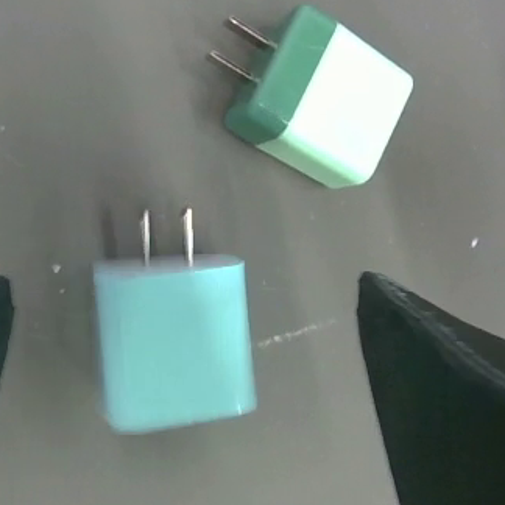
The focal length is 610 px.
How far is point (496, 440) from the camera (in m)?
0.082
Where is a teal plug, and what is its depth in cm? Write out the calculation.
Pixel: (172, 312)
Opposite edges: (99, 326), (246, 312)
Size in the image = √((246 - 99)² + (326 - 312)²) = 148 px
Physical size ≈ 4.1 cm
Distance from the camera = focal length × physical size / size in the image = 610 × 4.1 / 148 = 16.9 cm
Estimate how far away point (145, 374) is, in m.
0.165
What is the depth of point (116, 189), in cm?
19.1
